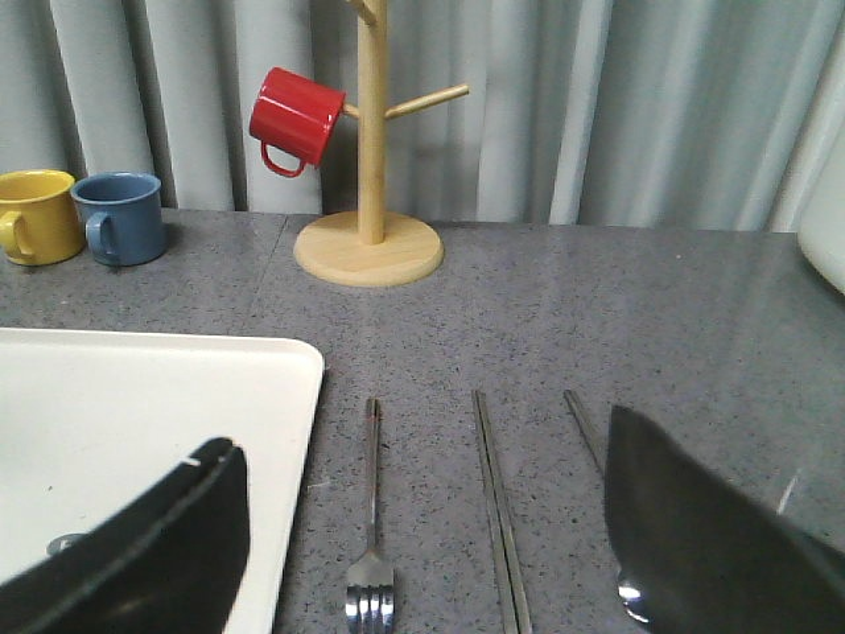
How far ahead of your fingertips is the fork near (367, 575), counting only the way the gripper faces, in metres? 0.17 m
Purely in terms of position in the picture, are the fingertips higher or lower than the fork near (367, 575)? Higher
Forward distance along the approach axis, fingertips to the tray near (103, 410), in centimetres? 29 cm
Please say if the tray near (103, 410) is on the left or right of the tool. Left
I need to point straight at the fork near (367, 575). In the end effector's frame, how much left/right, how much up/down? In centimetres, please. Left by 3 cm; down by 19 cm
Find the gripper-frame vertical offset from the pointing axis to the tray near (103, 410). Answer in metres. Down by 0.15 m
